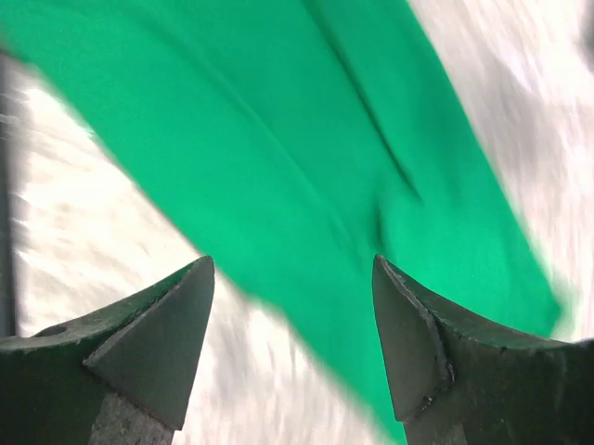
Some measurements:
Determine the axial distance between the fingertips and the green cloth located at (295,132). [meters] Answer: 0.17
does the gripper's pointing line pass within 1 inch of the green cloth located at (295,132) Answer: no
